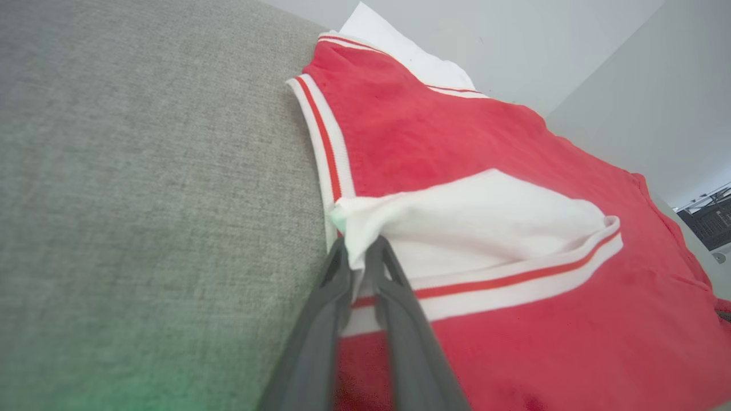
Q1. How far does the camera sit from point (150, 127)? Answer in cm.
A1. 10.1 cm, roughly.

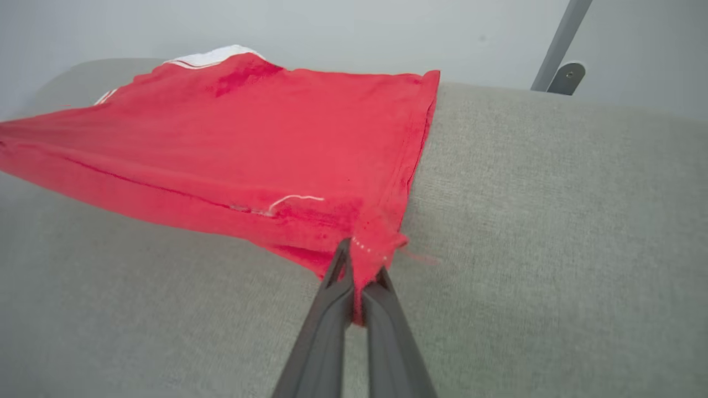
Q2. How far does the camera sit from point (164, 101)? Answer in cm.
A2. 34.2 cm, roughly.

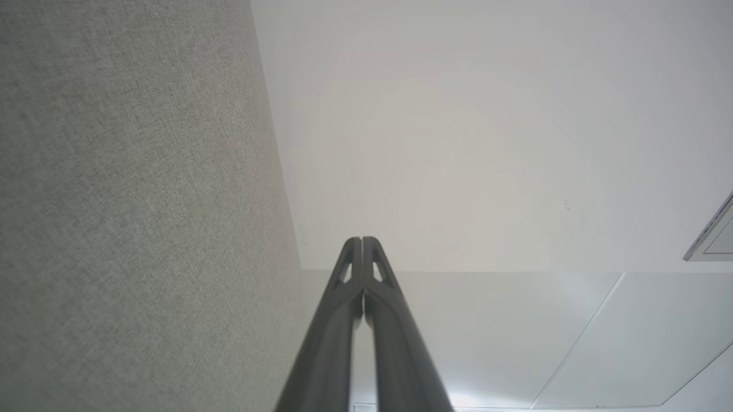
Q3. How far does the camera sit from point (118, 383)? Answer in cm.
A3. 14.2 cm, roughly.

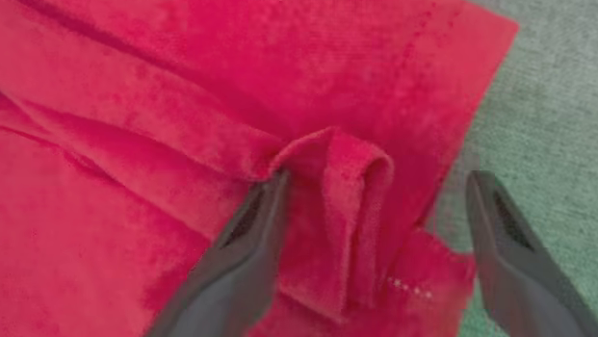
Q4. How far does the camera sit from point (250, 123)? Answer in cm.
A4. 10.7 cm, roughly.

